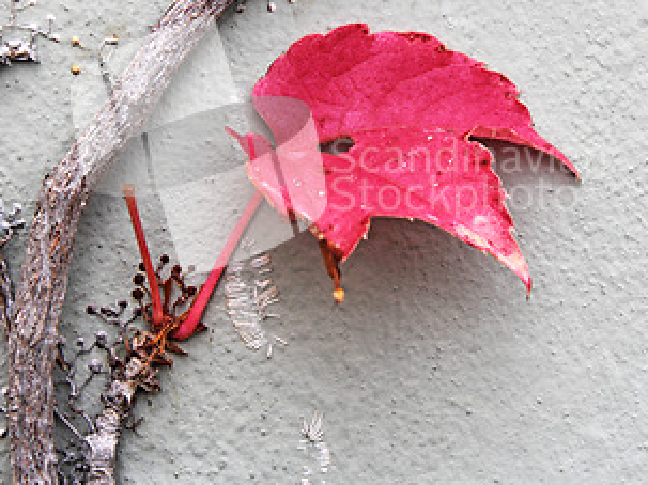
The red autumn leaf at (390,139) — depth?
The red autumn leaf at (390,139) sits 27.2 centimeters from the camera.
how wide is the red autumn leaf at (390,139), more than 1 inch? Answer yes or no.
Yes
